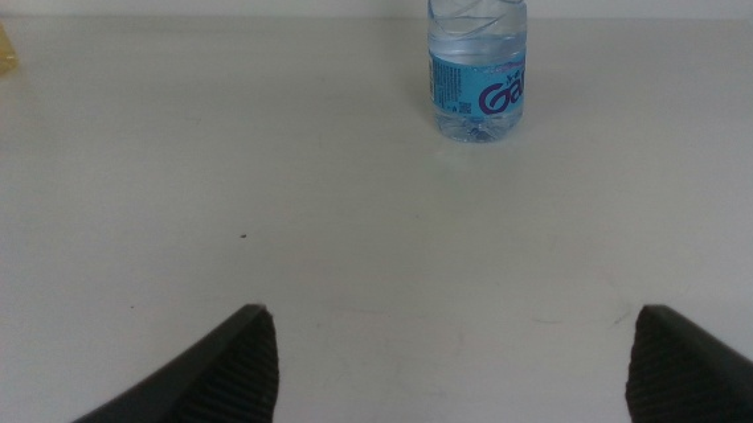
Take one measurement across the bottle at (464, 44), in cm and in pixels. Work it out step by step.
Physical span ≈ 6.4 cm
Edge pixels: (429, 44), (524, 44)
Span in the image = 524 − 429 = 95 px
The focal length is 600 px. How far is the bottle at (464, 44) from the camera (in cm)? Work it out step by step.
Distance = focal length × physical span / span in the image = 600 × 6.4 / 95 = 40.4 cm
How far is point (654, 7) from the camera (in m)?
0.59
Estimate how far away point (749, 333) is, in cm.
28.2
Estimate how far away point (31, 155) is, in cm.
43.7
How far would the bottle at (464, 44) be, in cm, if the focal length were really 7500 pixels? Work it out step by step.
Distance = focal length × physical span / span in the image = 7500 × 6.4 / 95 = 505.3 cm
